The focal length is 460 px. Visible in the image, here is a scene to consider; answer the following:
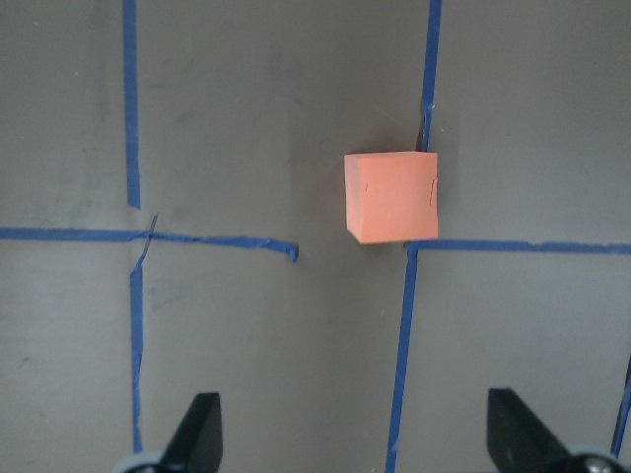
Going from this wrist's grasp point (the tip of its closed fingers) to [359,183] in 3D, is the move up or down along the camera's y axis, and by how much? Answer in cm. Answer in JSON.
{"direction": "up", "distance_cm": 9.7}

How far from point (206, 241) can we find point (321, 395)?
0.18 m

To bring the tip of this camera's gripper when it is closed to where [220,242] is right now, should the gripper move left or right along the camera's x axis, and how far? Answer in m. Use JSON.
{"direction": "left", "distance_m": 0.093}

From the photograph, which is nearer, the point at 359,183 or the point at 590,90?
the point at 359,183

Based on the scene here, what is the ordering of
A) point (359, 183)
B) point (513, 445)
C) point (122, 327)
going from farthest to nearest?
point (122, 327) > point (359, 183) > point (513, 445)

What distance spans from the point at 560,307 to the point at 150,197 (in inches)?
15.02

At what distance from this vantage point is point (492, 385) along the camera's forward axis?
17.31 inches

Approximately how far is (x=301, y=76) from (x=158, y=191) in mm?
147

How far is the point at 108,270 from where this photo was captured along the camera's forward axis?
378 millimetres

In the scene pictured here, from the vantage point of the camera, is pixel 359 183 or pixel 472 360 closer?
pixel 359 183

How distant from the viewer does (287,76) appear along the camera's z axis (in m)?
0.36

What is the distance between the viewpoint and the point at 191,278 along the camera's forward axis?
0.39 m

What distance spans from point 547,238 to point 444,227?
9.9 cm

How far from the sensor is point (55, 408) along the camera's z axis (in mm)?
397

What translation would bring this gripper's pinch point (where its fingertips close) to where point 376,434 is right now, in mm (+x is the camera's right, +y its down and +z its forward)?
(44, 129, 276)

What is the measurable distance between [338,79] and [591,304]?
0.32 metres

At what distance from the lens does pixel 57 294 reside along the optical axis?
37.7cm

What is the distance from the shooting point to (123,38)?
34.3cm

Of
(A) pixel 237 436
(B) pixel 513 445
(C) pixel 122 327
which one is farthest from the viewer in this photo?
(A) pixel 237 436

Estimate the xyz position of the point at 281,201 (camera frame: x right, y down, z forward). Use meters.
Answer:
(-0.029, -0.031, 0.381)

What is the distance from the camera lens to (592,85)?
38.9 centimetres

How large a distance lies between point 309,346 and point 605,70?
0.35 metres

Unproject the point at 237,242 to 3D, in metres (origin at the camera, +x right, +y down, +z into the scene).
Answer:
(-0.067, 0.004, 0.384)

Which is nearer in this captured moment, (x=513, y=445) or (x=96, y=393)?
(x=513, y=445)

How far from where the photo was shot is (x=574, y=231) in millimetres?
415

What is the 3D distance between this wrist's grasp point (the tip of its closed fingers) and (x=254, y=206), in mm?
243

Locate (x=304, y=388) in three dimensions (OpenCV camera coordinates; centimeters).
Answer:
(-1.1, 13.8, 41.9)
